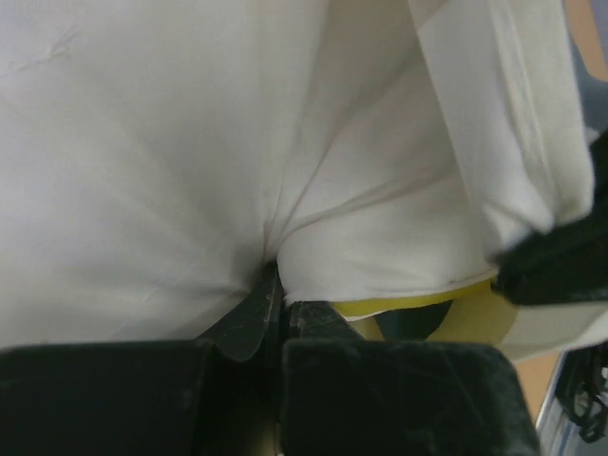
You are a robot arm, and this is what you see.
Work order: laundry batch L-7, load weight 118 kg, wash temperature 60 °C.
Find the depth of the spot near (x=503, y=124). Report lengths in meters. Leave out the unit.
0.122

Please report the distance between the lens and the point at (x=27, y=175). Report lengths in meters. Leave out the unit.
0.118

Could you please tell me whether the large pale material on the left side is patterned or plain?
It looks plain, with soft creases and no printed pattern.

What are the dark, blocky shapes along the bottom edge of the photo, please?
The gripper's fingers or jaws

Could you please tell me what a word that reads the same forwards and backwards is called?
A palindrome

What is the distance between the camera and the point at (x=192, y=30) (meters)? Leave out the unit.
0.136

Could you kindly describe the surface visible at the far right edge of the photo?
A tan or orange-brown surface shows there, though only a small part of it is in view.

Is the point at (x=260, y=316) more in the foreground than the point at (x=214, y=73)? (yes/no)
yes

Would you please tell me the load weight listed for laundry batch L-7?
The load weight listed for batch L-7 is 118 kg.

